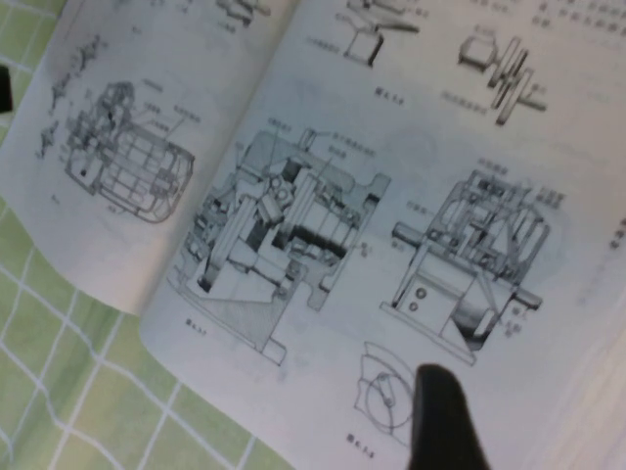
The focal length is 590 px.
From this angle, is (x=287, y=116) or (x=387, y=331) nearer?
(x=387, y=331)

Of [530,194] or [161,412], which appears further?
[161,412]

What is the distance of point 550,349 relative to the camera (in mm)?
183

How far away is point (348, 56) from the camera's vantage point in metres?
0.228

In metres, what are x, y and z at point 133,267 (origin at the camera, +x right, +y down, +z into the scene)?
(-0.081, 0.009, 0.271)

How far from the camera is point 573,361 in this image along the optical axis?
18.0 cm

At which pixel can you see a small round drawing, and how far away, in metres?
(387, 396), 0.204 metres

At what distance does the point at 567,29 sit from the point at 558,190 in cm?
5.5

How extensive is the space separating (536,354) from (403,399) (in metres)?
0.046

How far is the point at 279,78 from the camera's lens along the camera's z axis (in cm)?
24.3

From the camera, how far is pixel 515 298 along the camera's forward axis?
0.190m

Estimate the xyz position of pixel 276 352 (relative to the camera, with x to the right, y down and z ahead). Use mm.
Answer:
(-13, 39, 223)

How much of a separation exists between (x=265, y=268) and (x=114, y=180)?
0.331ft

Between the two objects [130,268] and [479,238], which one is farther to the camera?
[130,268]

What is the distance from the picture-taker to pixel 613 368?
0.577 feet

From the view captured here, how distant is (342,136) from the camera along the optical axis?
0.224 m

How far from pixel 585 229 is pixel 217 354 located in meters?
0.138

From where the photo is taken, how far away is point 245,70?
0.260m
